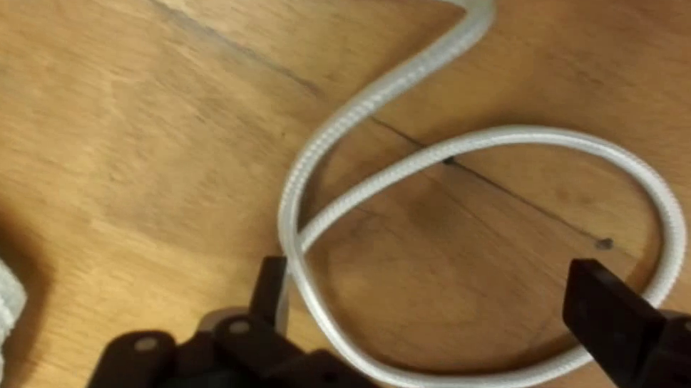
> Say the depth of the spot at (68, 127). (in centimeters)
17.4 centimeters
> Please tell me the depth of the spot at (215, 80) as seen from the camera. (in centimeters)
17.2 centimeters
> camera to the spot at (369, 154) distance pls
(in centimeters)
18.0 centimeters
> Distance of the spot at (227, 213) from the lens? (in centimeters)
18.4 centimeters
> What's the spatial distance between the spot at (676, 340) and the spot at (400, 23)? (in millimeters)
116 millimeters
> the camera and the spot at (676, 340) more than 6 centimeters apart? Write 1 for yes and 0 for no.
1
